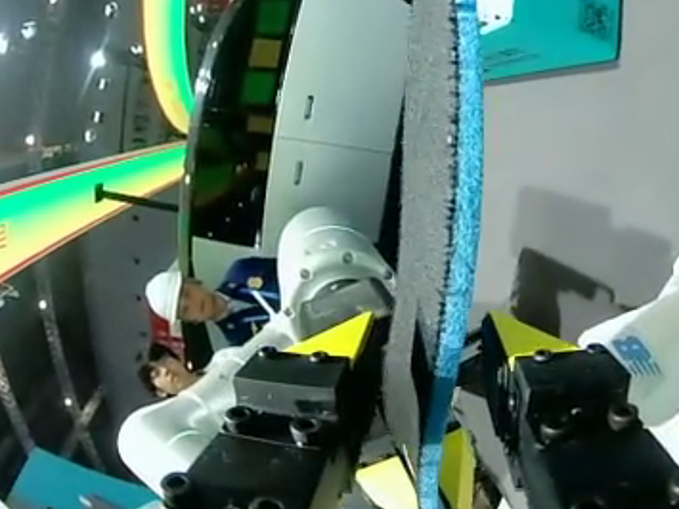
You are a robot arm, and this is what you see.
> Tell me if point column 523, row 196 is farther away than point column 364, row 106. Write 1 for yes and 0 for no.
0
> how about point column 134, row 136, is it farther than 10 metres from the camera
Write 1 for yes and 0 for no.
0
> Estimate the distance from the camera to point column 108, row 110. Reply in plain English.
That's 5.4 metres.
